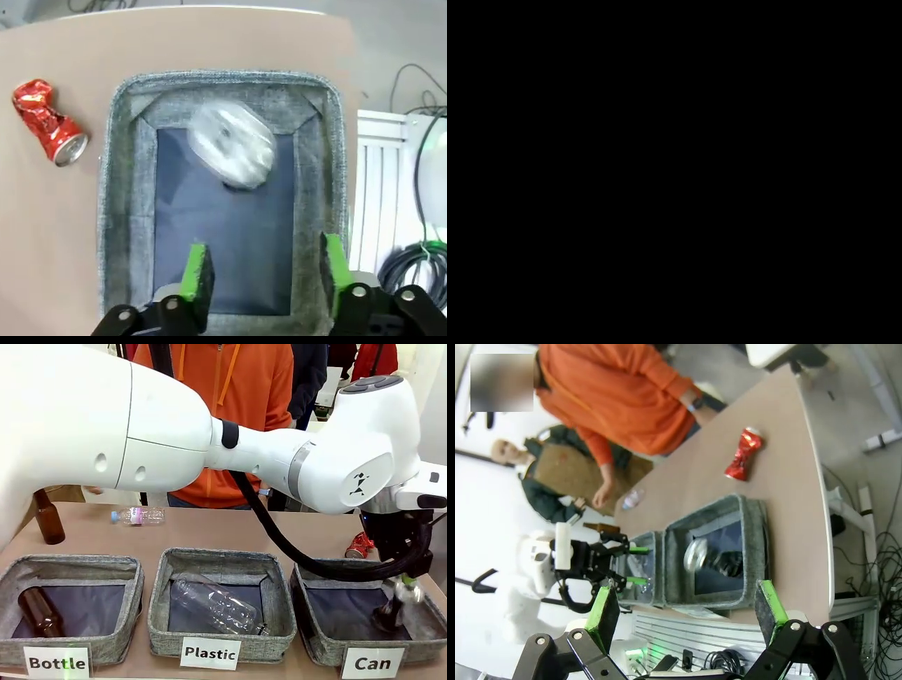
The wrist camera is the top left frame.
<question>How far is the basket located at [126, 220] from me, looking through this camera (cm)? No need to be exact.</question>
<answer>33cm</answer>
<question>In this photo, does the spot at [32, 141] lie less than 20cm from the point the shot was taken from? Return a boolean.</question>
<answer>false</answer>
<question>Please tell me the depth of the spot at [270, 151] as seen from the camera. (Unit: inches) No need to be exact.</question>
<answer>12in</answer>
